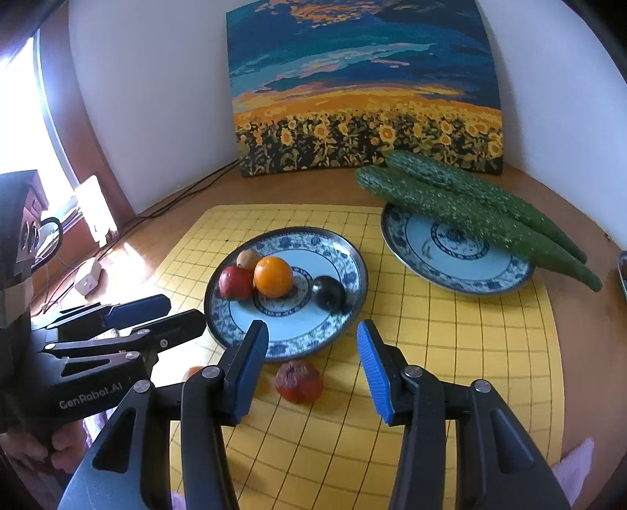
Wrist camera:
To stack the sunflower painting on top of the small brown fruit seen at (248,259), which way across the picture must the sunflower painting be moved, right or left?
Answer: left
With only the camera's flash lighting them and equally reflective surfaces, which should I tell someone will look brighter, the dark plum or the sunflower painting?
Answer: the dark plum
A vertical partition drawn in the image halfway between the sunflower painting and the small brown fruit seen at (248,259) splits the picture in two. Which part holds the sunflower painting: right or left?
Answer: right
In image coordinates where y increases downward, which object has the smaller y value: the red apple or the sunflower painting?
Answer: the sunflower painting
